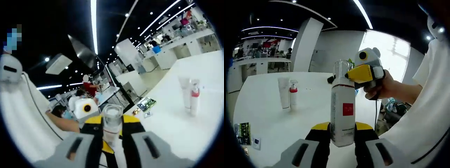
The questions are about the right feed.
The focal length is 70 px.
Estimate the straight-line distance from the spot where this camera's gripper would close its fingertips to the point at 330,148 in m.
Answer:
0.209

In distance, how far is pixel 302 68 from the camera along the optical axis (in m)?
2.484

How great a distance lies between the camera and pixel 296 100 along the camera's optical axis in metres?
0.316

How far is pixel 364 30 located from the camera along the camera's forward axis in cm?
201.2

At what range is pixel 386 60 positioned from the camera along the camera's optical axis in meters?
1.886

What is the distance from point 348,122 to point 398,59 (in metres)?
2.544

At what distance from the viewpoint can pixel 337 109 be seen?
0.093 metres

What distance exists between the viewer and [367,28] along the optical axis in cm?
193.4

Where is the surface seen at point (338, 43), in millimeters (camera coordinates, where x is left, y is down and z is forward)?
(102, -1864, 2611)

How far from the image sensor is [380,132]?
50.20 inches

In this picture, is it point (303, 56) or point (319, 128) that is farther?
point (303, 56)

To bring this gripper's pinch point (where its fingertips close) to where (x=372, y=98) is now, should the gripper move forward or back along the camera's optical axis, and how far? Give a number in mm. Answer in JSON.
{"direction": "forward", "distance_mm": 93}

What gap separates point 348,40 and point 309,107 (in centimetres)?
282.7

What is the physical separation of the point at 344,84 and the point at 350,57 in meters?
2.625

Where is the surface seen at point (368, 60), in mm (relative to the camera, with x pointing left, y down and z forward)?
(-74, -78, 184)

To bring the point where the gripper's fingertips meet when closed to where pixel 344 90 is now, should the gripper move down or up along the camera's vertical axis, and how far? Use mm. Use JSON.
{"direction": "up", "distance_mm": 48}

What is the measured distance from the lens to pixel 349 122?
0.310 feet

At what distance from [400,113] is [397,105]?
0.197 metres

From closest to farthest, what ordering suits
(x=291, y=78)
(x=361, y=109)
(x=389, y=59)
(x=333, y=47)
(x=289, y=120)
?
(x=289, y=120) → (x=361, y=109) → (x=291, y=78) → (x=389, y=59) → (x=333, y=47)

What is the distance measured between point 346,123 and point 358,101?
0.635m

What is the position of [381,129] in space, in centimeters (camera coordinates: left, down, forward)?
(-91.9, 94.9, 133.3)

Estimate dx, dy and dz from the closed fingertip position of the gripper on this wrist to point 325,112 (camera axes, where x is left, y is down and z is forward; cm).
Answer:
(9.4, 8.9, 29.6)

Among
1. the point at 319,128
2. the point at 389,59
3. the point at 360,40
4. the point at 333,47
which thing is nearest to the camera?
the point at 319,128

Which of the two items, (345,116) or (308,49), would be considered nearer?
(345,116)

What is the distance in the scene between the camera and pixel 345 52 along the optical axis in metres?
2.520

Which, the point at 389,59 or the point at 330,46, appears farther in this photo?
the point at 330,46

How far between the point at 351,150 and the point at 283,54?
5.170 m
